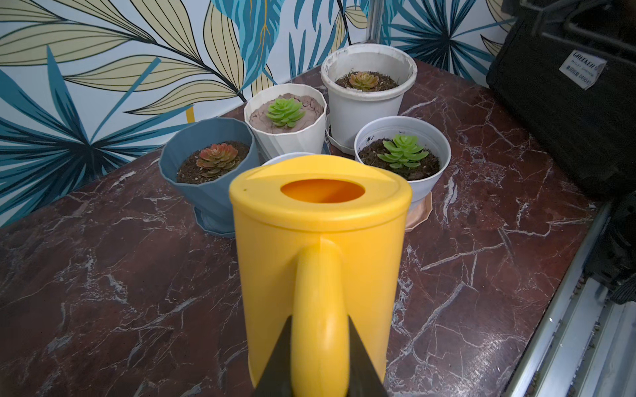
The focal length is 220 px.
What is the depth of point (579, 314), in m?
0.296
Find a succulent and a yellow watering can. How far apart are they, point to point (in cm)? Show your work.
Succulent: pixel (407, 153), depth ≈ 31.6 cm
Yellow watering can: pixel (321, 208), depth ≈ 8.3 cm
Gap in the image plane ≈ 14.0 cm
Depth gap = 31.6 − 8.3 = 23.3 cm
Straight-line distance = √(gap in the image plane² + depth gap²) = √(14.0² + 23.3²) = 27.2 cm
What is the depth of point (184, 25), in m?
0.464
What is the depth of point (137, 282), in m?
0.351
